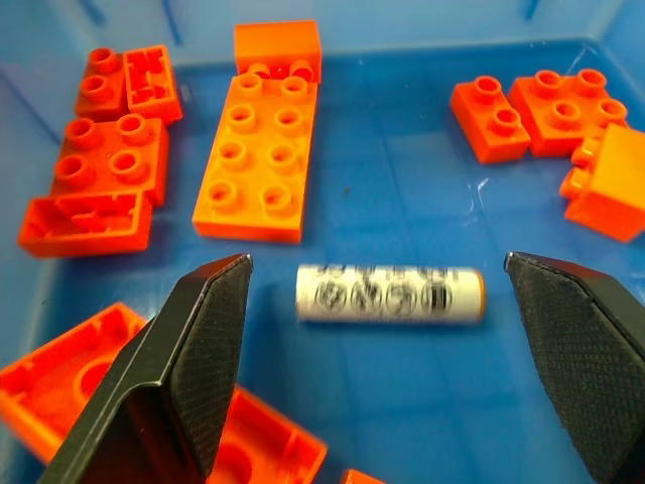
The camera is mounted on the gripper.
From the camera's viewpoint, is the spot at pixel (404, 221) closer in than the spot at pixel (266, 363)?
Answer:
No.
Is it more than 20 cm from the camera to the spot at pixel (321, 257)?
Answer:
No.
How far is the spot at pixel (281, 176) from me, looking through this camera, in centimeters? Roughly is fine.
Answer:
13 cm.
Depth comparison between the spot at pixel (76, 412) and the spot at pixel (444, 315): which is farther?
Answer:
The spot at pixel (444, 315).
What's the distance from my viewpoint to the spot at pixel (396, 184), in centimeters? Roughly is fine.
Answer:
14 cm.
In the actual world, the spot at pixel (76, 412) is how far from the spot at pixel (404, 221), in centimeters? Roughly is fine.
Answer:
10 cm.
How far apart, point to point, are the spot at pixel (396, 184) and the spot at pixel (281, 176), in centimeters? Roughly is fine.
Answer:
4 cm.
